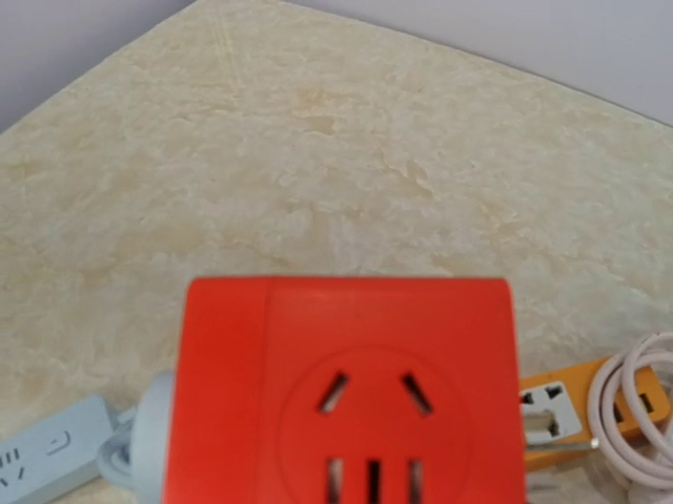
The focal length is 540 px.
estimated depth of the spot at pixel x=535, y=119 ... 49 centimeters.
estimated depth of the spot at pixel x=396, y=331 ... 9 centimeters.
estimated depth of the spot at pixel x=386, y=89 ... 54 centimeters.
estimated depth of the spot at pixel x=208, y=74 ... 59 centimeters.
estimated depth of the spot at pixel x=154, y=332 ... 38 centimeters.
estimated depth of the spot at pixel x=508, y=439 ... 8 centimeters.
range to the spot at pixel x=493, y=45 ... 55 centimeters.
